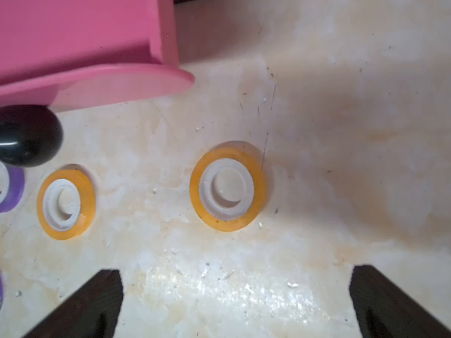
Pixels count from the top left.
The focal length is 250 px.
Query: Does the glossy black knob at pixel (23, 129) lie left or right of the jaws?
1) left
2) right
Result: 1) left
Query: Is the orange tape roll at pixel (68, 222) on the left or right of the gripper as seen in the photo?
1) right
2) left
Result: 2) left
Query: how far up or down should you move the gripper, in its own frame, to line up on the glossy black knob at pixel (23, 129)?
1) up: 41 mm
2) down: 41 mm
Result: 1) up: 41 mm
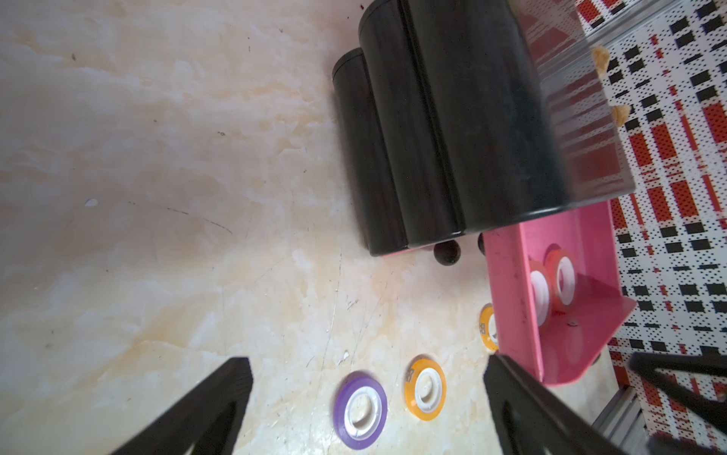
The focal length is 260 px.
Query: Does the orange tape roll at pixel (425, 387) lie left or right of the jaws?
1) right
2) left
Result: 1) right
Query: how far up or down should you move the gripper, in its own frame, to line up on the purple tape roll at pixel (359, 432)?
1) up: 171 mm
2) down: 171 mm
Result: 2) down: 171 mm
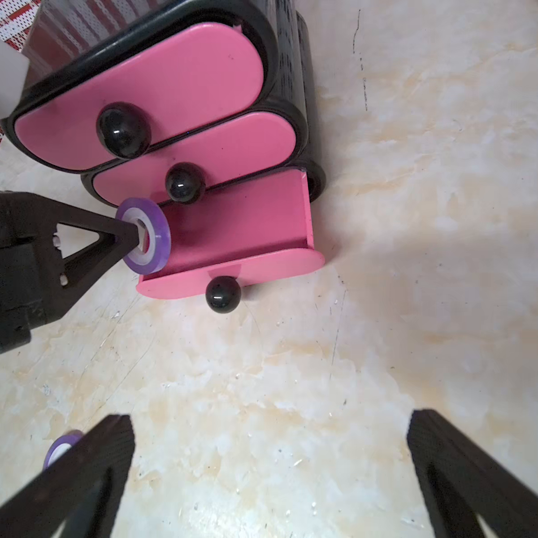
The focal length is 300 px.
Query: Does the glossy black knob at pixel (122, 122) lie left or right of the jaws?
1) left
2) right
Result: 1) left
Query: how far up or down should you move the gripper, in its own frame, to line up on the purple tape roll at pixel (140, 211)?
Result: Up: 20 mm
